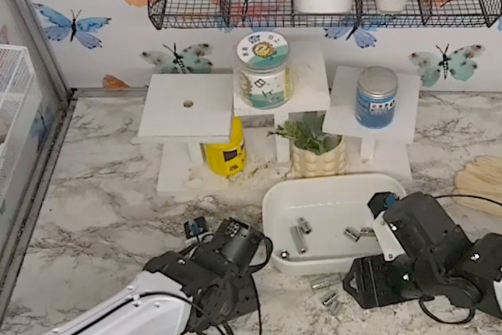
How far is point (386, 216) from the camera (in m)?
0.706
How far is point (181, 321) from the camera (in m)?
0.597
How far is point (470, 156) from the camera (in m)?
1.134
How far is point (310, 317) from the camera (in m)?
0.927
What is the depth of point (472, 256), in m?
0.634
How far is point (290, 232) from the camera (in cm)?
101.7
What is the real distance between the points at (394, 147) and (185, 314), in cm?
61.9
